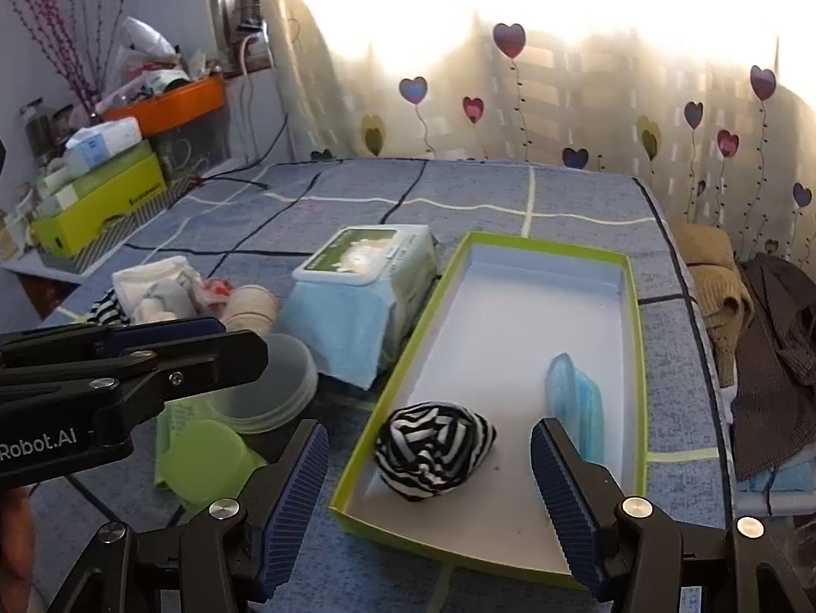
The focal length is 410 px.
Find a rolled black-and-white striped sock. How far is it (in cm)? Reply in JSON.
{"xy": [435, 451], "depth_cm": 21.5}
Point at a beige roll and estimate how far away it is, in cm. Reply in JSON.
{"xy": [252, 304], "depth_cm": 30.5}
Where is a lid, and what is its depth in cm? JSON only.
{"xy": [209, 454], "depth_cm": 18.1}
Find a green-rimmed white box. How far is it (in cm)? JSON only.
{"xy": [635, 334], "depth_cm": 26.7}
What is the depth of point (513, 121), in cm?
64.5
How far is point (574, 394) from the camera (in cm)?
21.5
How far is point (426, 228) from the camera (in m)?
0.344
